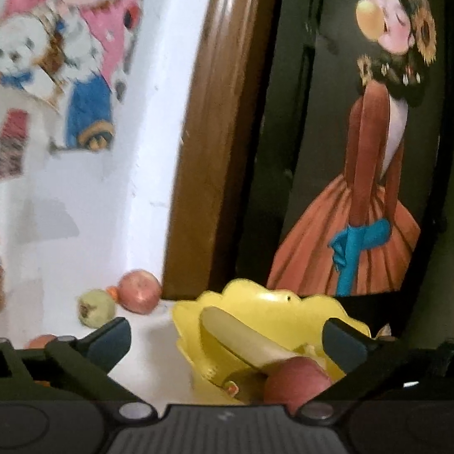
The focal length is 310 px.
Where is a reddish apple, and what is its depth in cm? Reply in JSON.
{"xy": [140, 292], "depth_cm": 43.8}
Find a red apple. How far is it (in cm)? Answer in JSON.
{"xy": [297, 382], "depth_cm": 21.9}
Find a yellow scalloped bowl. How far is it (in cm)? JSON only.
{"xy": [266, 311], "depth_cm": 36.9}
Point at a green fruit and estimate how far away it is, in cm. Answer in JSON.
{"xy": [96, 309], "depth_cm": 37.7}
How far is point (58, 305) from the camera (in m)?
0.34
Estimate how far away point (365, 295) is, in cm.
94.9
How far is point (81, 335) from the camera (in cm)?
37.1
